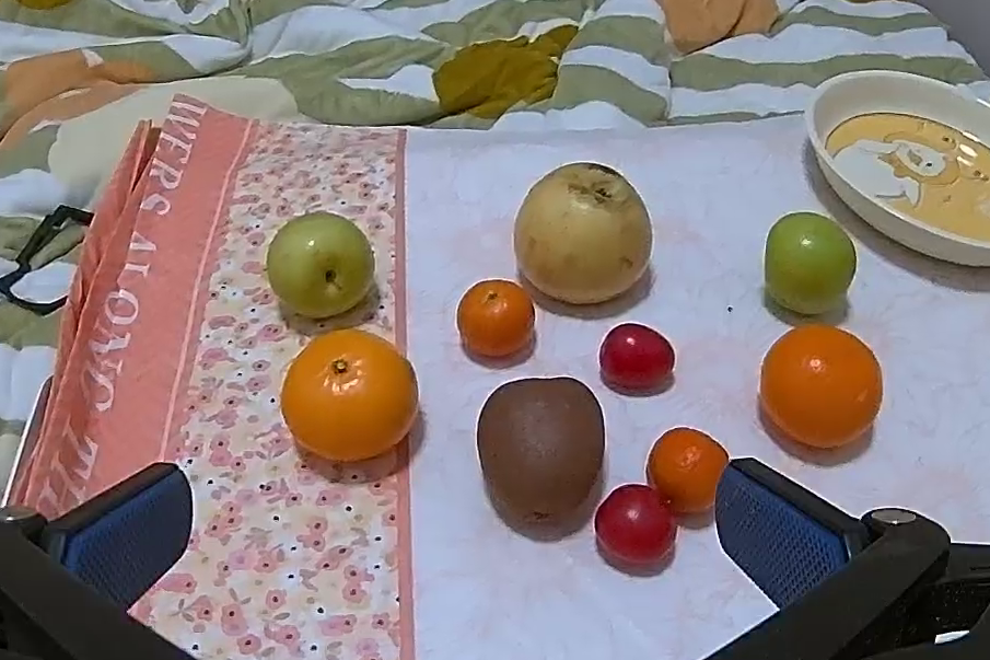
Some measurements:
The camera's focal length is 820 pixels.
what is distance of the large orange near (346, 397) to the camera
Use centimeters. 33.1 cm
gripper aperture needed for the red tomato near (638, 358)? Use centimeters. 3.5 cm
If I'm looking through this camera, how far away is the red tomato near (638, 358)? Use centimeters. 36.5 cm
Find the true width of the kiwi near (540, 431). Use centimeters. 5.0 cm
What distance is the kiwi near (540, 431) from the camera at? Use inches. 12.6 in
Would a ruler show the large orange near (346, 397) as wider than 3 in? nope
